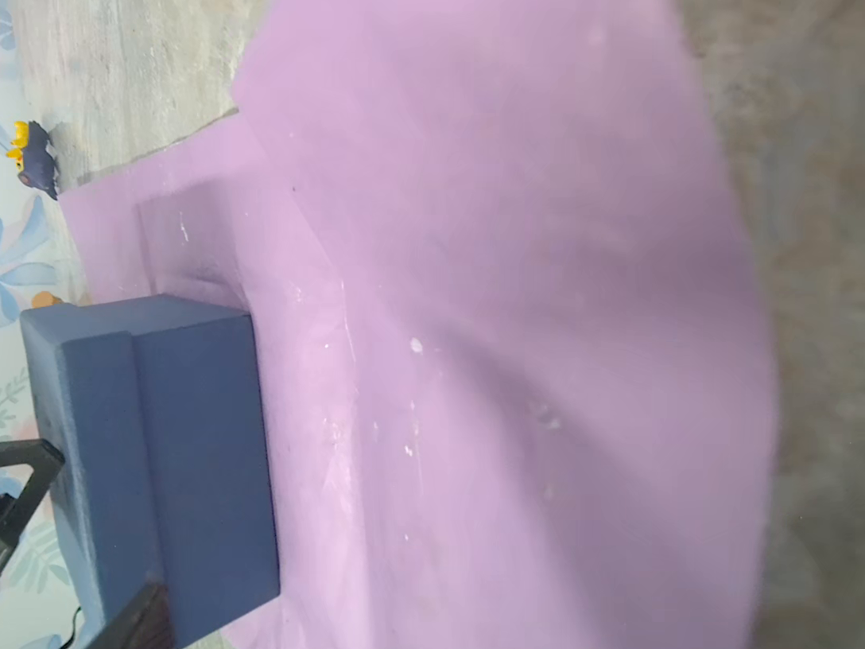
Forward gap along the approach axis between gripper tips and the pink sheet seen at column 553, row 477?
29 mm

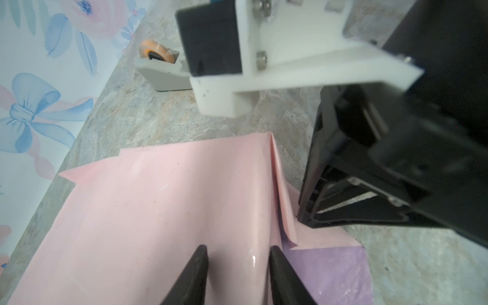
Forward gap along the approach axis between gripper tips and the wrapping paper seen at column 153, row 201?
35 mm

